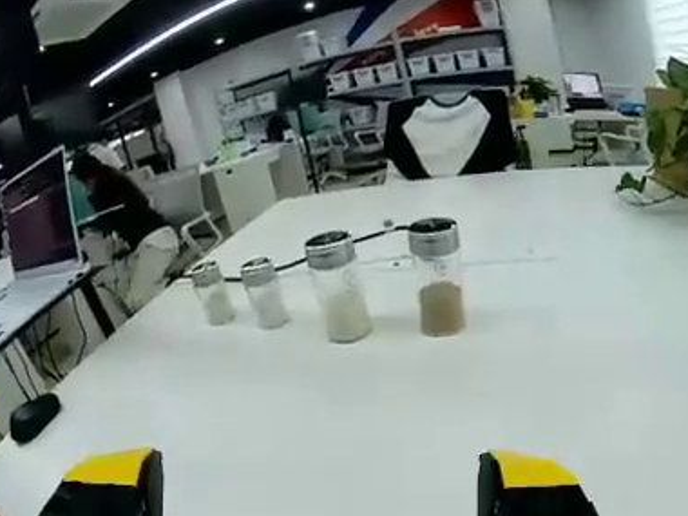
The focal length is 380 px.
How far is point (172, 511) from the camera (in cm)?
27.6
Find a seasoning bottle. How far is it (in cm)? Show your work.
Position in the image: (330, 254)
Edges: (317, 292), (359, 282)
Span in the image = sqrt((359 - 317)^2 + (292 - 282)^2) = 43 px
Actual span: about 5.0 cm
Depth = focal length * actual span / span in the image = 380 * 5.0 / 43 = 44.2 cm
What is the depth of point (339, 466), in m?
0.294
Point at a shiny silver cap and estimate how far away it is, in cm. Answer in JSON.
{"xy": [435, 239], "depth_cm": 37.7}
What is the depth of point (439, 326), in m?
0.419
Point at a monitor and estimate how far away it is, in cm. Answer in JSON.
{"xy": [37, 200], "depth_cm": 64.7}
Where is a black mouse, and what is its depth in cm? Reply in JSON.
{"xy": [31, 417], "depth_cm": 40.4}
